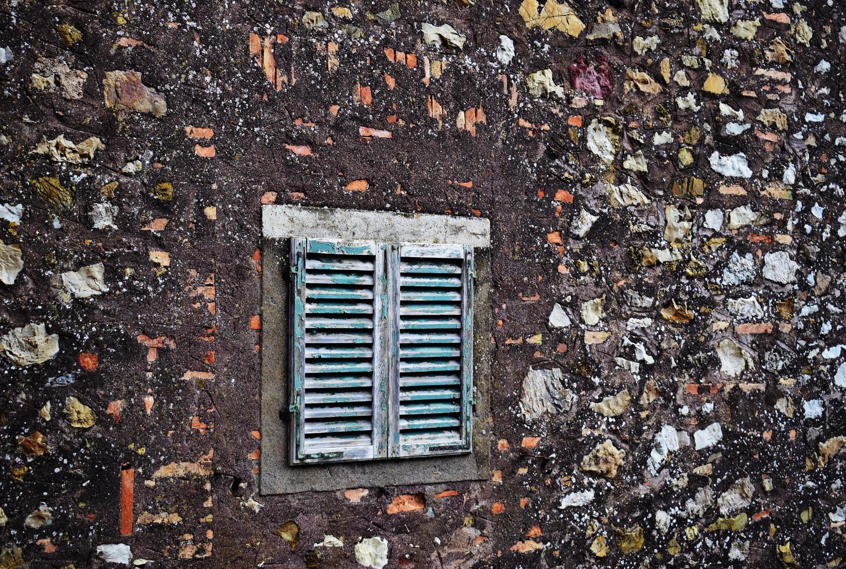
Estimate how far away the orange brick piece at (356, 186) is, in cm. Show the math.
Endpoints: (344, 187), (367, 187)
Actual span ≈ 11.8 cm
Span in the image = 367 - 344 = 23 px
Focal length ≈ 770 px
Depth = focal length × actual span / span in the image = 770 × 11.8 / 23 = 395.0 cm
